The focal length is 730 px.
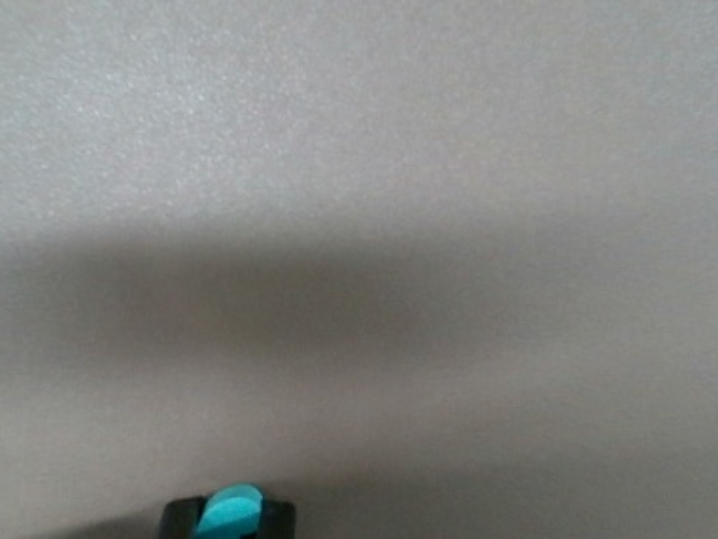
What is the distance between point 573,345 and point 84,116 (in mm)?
115

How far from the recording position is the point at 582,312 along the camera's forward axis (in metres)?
0.17

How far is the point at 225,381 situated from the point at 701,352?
0.348 ft

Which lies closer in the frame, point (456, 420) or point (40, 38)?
point (40, 38)

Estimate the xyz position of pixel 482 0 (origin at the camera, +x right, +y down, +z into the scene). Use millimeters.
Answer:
(25, -56, 156)

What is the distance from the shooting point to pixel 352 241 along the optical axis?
0.507 feet

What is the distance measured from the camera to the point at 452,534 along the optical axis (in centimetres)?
16.5

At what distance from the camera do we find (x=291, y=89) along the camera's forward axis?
0.15m

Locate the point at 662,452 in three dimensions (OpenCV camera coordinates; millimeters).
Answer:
(67, 41, 173)

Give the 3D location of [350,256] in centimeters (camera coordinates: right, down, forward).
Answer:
(-0.2, -0.3, 15.5)

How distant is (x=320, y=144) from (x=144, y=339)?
0.178 feet

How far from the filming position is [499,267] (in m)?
0.16

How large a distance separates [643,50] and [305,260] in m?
0.09

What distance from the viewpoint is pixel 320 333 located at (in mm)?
155

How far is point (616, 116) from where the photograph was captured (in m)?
0.16

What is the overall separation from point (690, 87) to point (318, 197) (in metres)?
0.08

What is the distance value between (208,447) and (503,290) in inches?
2.81

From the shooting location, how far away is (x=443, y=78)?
0.510 feet

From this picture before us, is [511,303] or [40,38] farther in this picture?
[511,303]

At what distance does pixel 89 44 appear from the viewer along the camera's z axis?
0.462 ft
